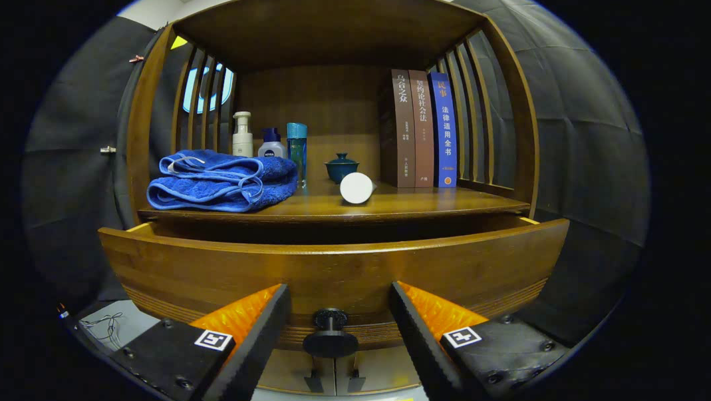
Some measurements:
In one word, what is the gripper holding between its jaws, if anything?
Nothing
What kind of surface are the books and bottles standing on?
They are standing on a brown wooden shelf.
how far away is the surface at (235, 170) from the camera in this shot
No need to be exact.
23 cm
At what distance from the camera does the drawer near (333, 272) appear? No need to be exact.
14 cm
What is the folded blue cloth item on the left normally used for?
It is a towel, normally used for drying things.
